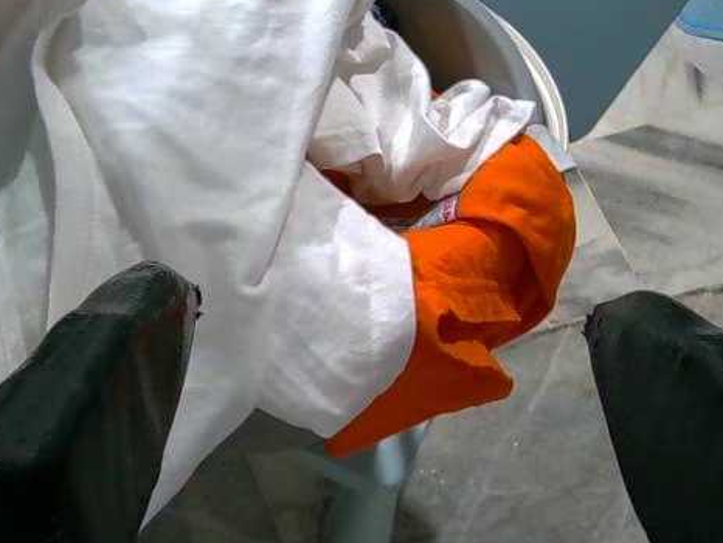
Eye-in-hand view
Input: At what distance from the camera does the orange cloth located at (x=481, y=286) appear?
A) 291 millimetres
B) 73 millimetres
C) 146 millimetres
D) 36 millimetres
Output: A) 291 millimetres
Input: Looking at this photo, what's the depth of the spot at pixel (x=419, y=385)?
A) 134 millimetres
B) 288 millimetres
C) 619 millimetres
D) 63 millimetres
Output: B) 288 millimetres
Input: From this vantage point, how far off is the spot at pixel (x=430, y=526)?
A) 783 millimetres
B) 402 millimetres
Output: A) 783 millimetres
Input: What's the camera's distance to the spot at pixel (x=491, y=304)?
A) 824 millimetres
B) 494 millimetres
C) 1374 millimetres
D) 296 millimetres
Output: D) 296 millimetres
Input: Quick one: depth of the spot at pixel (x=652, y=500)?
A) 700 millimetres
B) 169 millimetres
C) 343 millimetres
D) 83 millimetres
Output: D) 83 millimetres
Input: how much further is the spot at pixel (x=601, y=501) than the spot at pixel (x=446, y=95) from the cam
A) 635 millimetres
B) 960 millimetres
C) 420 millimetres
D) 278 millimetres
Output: C) 420 millimetres
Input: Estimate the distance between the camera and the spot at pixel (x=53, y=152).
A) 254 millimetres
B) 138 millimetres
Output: A) 254 millimetres
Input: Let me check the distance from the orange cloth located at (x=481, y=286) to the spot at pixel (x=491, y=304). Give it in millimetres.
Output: 12 millimetres.
